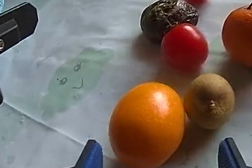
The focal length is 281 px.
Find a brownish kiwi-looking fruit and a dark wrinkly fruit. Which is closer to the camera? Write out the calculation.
Brownish kiwi-looking fruit: pixel (209, 99), depth ≈ 13.6 cm
Dark wrinkly fruit: pixel (168, 17), depth ≈ 18.3 cm
Depths: 13.6 < 18.3
Answer: brownish kiwi-looking fruit
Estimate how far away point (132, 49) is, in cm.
20.3
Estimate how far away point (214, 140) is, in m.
0.142
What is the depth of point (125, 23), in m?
0.225
